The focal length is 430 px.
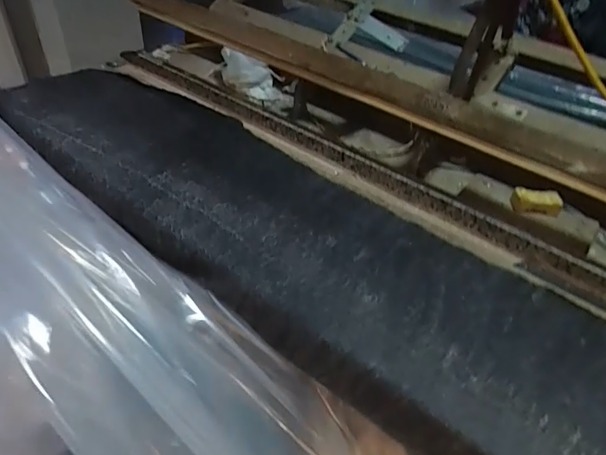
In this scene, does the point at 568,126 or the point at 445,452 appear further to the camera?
the point at 568,126

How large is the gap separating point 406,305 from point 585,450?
16.6 centimetres

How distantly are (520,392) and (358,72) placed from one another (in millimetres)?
358

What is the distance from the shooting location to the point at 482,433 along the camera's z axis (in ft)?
1.05

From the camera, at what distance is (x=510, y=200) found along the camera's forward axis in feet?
1.65

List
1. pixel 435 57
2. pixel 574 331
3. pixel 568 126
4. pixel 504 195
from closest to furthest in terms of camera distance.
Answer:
pixel 574 331
pixel 504 195
pixel 568 126
pixel 435 57

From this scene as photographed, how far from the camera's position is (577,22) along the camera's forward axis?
0.90 m

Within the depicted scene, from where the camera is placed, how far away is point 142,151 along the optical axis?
0.55 meters

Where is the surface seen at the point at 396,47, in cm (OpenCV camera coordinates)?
(15.3, -29.5, 71.1)

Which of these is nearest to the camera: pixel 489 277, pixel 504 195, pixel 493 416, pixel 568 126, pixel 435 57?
pixel 493 416

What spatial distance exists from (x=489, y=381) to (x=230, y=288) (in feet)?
0.79

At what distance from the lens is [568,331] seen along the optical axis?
39.4cm

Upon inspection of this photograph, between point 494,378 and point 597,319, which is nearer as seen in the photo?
point 494,378

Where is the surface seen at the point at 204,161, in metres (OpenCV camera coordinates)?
(-0.122, -0.081, 0.537)

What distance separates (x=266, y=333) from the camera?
40.7cm

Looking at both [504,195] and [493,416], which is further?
[504,195]

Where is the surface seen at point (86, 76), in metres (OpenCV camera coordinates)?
(-0.328, -0.229, 0.657)

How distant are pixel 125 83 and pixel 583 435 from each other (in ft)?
2.29

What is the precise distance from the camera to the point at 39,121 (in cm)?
57.5

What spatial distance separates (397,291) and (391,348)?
0.221ft

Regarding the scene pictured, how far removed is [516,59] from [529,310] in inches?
15.92

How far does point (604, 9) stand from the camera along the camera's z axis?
888mm

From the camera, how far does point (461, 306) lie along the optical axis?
16.10 inches
